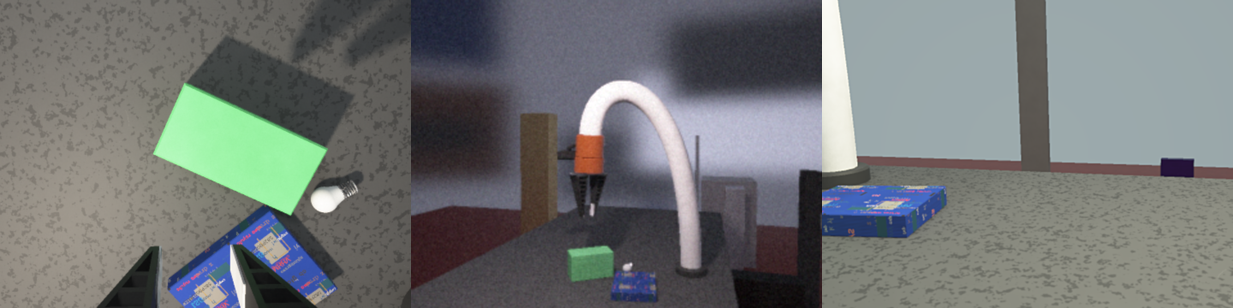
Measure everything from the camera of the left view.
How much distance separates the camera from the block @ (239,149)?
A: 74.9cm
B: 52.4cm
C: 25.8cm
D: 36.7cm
C
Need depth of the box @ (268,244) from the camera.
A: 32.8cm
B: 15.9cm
A
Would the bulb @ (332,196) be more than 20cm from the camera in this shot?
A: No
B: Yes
B
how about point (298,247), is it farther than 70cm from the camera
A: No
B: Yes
A
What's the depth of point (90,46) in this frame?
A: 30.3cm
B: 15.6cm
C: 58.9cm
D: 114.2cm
A
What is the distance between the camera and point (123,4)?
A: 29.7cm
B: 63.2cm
A
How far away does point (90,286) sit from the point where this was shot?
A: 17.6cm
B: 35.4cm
B
